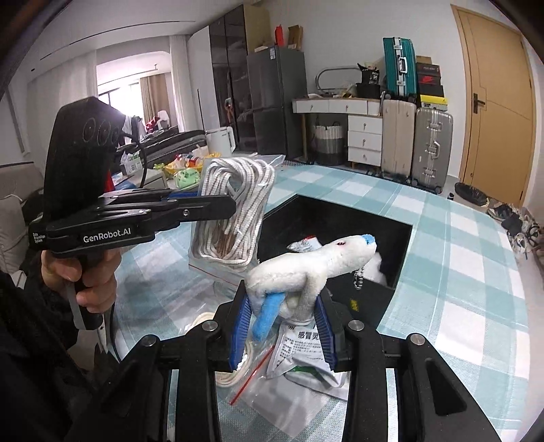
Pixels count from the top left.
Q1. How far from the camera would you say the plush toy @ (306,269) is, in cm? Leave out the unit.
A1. 10.8

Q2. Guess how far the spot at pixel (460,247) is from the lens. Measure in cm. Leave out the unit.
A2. 26.5

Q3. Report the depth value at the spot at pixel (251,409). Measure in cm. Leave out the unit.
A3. 13.2

